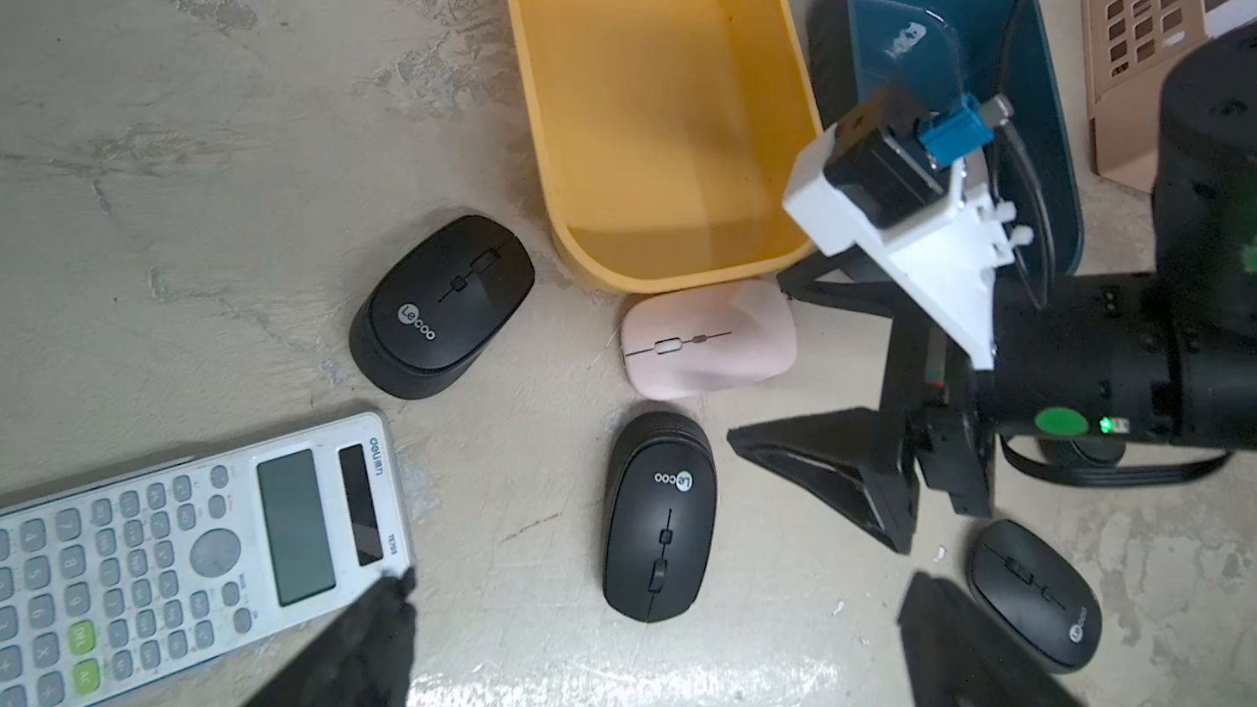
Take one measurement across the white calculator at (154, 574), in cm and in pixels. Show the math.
Actual span ≈ 7.7 cm
Edge pixels: (122, 479), (185, 667)
Span in the image = √((185 − 122)² + (667 − 479)²) = 198 px
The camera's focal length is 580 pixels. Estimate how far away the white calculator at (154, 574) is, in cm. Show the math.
Distance from the camera = focal length × actual span ÷ span in the image = 580 × 7.7 ÷ 198 = 22.6 cm
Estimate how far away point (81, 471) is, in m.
0.250
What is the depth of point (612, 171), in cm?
35.4
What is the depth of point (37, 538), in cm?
23.0
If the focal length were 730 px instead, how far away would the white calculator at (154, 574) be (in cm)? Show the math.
Distance from the camera = focal length × actual span ÷ span in the image = 730 × 7.7 ÷ 198 = 28.4 cm
